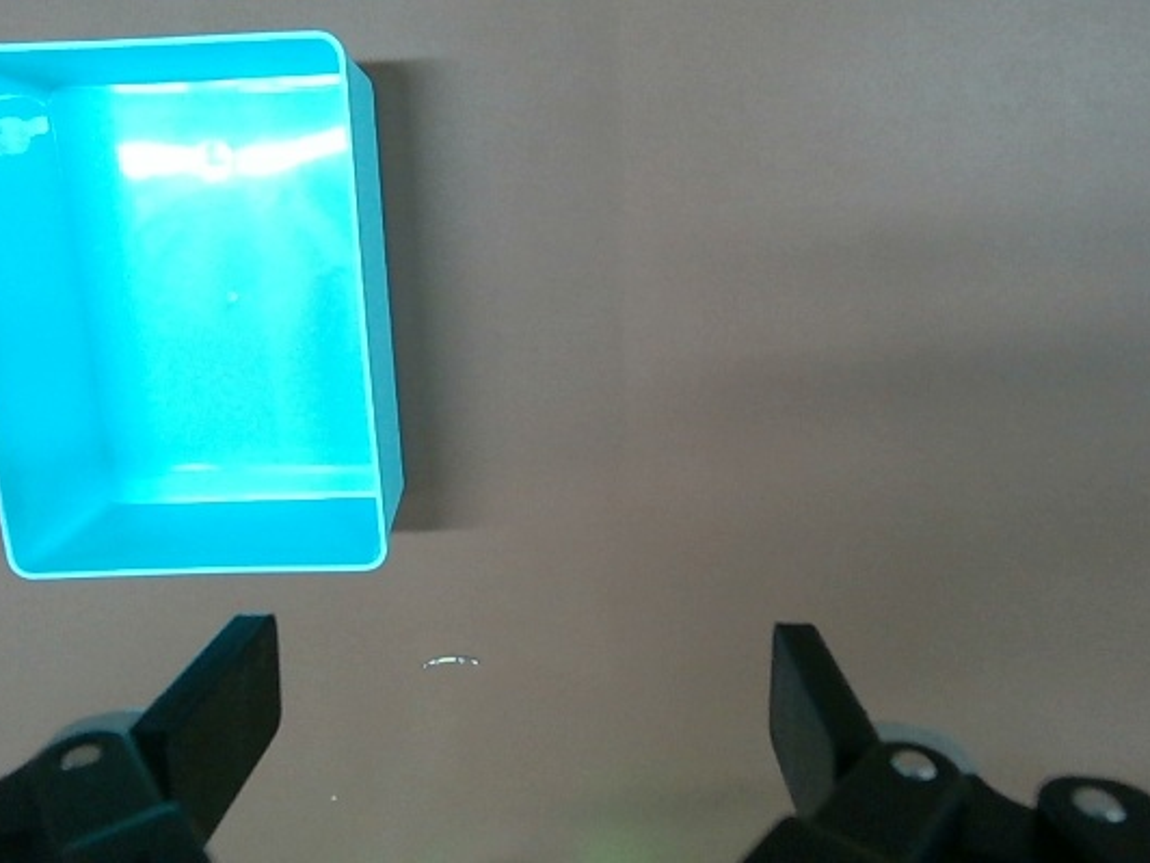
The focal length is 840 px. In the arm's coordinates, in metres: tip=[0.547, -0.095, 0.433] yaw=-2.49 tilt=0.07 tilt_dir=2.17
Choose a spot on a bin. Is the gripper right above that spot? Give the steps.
Bin: at (370, 323)
Where the gripper would land: (567, 343)
Gap right in the picture ~ -0.120 m
Gap up in the picture ~ 0.026 m
Picture right, in the arm's axes = (cos(yaw), sin(yaw)) = (cos(-2.49), sin(-2.49)) = (-0.795, -0.606)
Picture up, in the arm's axes = (-sin(yaw), cos(yaw)) = (0.606, -0.795)
Move = gap right * picture right + gap up * picture up = -0.120 * (-0.795, -0.606) + 0.026 * (0.606, -0.795) = (0.111, 0.052) m
Goal = tip + move = (0.547, -0.095) + (0.111, 0.052) = (0.658, -0.043) m
Length of the move = sqrt(0.111**2 + 0.052**2) = 0.123 m
Lined up (within 0.02 m)? 0.123 >= 0.02, so no
